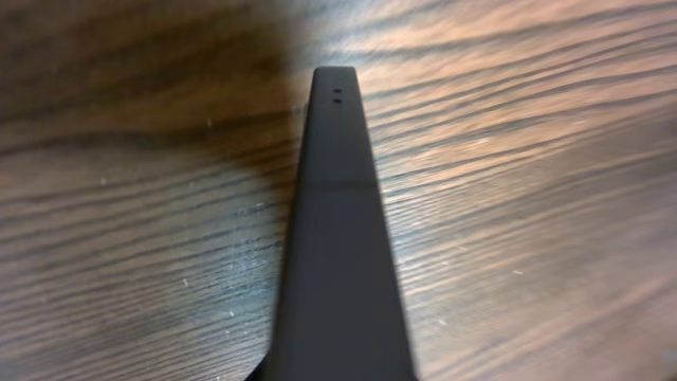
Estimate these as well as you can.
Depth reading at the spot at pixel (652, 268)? Roughly 7.3 in.
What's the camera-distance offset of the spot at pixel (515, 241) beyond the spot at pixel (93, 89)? I'd say 2.5 in.
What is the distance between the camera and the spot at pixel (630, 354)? About 9.1 in from the camera.
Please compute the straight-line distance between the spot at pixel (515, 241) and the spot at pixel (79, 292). Somewhere around 6.6 in.
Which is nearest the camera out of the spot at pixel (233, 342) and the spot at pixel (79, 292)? Going with the spot at pixel (79, 292).
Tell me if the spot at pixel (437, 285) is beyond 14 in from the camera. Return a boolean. False
